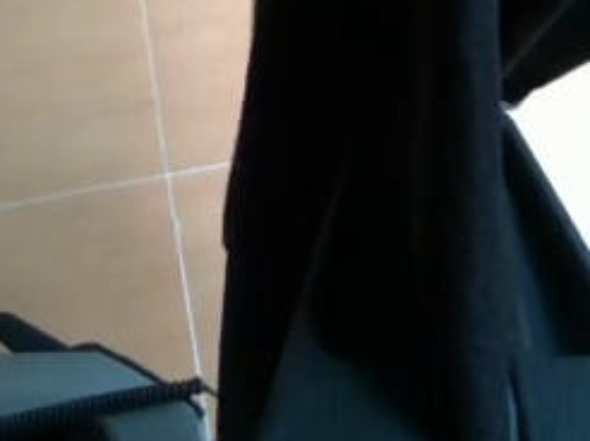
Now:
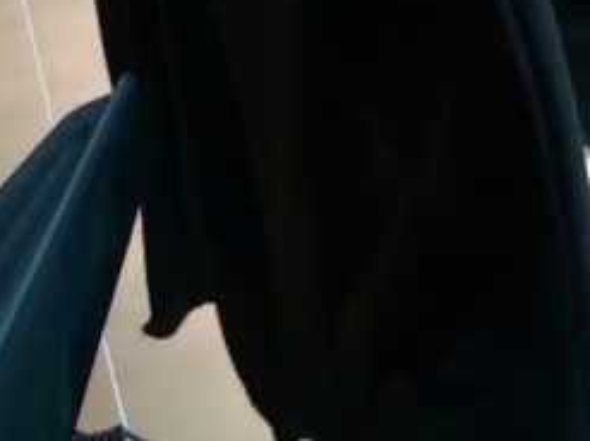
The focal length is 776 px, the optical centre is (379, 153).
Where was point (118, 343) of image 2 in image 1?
[204, 292]
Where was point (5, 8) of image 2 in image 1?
out of view
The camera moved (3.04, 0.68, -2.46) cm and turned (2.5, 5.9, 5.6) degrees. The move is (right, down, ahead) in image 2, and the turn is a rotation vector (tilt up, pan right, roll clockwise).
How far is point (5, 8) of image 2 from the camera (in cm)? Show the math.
Match in image 1: out of view, so can't triangulate
Depth: about 143.6 cm
